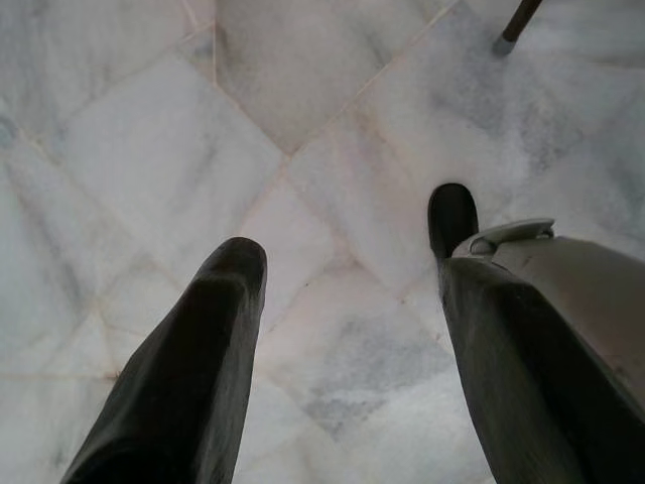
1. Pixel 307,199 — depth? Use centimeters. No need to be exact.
It's 64 centimeters away.
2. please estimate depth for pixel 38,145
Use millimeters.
It's roughly 698 millimeters from the lens.
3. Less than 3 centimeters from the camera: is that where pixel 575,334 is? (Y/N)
N.
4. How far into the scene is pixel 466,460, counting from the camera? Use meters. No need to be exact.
Roughly 0.66 meters.
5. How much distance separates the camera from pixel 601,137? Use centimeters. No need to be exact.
Pixel 601,137 sits about 57 centimeters away.
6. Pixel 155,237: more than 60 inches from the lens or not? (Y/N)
N.
